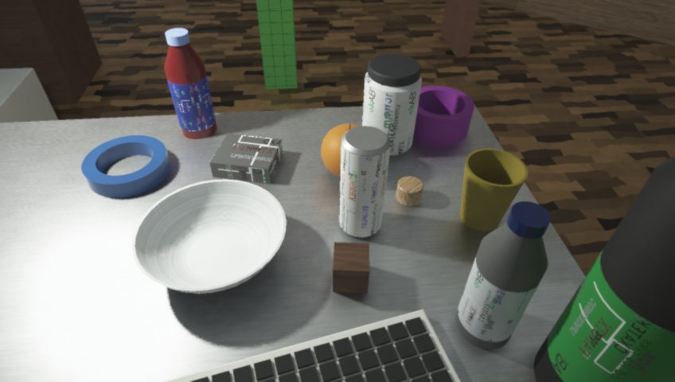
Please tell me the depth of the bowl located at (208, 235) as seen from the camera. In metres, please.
It's roughly 0.537 m from the lens.

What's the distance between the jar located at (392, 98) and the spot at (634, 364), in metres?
Around 0.399 m.

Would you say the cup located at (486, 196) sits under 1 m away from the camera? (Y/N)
Y.

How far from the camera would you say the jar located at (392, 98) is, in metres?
The camera is 0.594 m from the jar located at (392, 98).

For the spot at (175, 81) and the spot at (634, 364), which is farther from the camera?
Probably the spot at (175, 81).

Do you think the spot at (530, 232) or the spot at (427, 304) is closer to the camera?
The spot at (530, 232) is in front.

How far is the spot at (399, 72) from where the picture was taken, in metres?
Maybe 0.587 m.

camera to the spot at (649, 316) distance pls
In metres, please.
About 0.284 m.

